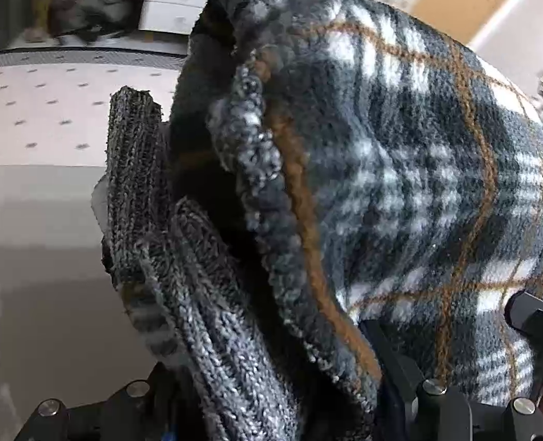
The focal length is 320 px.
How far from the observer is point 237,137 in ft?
0.225

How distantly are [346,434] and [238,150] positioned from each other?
8.4 cm

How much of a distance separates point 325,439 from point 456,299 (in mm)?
70

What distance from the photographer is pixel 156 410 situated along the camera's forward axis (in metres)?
0.070

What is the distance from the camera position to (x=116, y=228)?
0.265 ft

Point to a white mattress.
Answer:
[17,122]

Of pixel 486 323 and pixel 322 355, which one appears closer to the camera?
pixel 322 355

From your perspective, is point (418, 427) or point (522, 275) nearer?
point (418, 427)

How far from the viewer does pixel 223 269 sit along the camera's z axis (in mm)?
75

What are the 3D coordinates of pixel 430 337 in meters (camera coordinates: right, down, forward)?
(0.059, 0.043, 0.103)

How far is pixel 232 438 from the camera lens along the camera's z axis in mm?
61

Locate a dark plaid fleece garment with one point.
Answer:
(415, 184)

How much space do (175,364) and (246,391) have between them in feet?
0.081

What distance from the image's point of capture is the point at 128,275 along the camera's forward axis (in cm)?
7.8

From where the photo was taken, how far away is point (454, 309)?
0.104 metres

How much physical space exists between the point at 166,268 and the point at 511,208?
0.125 m

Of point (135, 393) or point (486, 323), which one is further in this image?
point (486, 323)

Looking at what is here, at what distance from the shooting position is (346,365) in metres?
0.073

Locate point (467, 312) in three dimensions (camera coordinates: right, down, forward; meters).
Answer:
(0.076, 0.035, 0.104)

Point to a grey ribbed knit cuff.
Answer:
(203,329)
